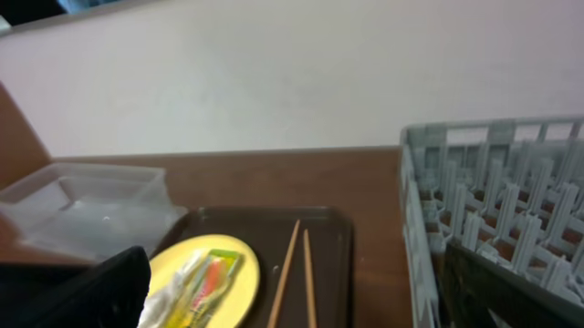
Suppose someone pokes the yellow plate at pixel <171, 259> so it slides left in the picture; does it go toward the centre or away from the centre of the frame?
Away from the centre.
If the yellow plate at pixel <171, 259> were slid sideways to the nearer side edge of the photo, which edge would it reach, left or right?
Left.
